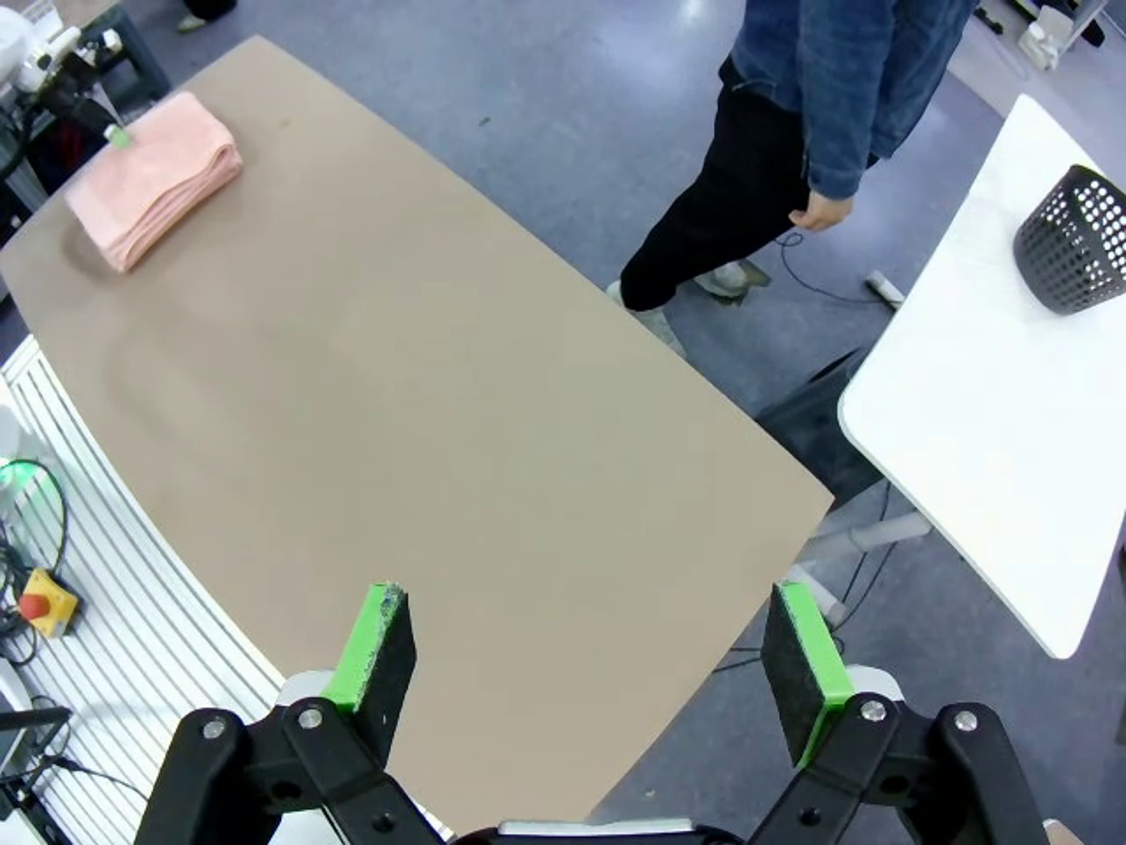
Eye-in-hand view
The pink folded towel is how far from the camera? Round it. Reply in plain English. Looks like 71 centimeters.
